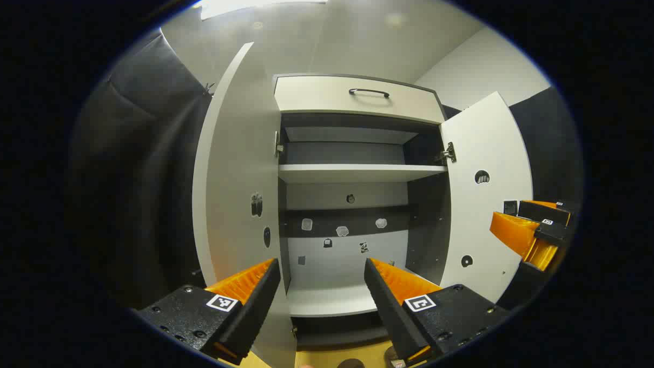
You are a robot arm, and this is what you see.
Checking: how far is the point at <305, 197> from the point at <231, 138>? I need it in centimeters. 52.2 cm
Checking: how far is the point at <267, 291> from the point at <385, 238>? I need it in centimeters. 65.3 cm
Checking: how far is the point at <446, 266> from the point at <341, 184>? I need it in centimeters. 51.9 cm
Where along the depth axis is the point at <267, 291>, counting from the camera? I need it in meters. 0.096 m
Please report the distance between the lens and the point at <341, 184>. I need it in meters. 0.670 m
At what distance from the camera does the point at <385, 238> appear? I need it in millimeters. 658 mm
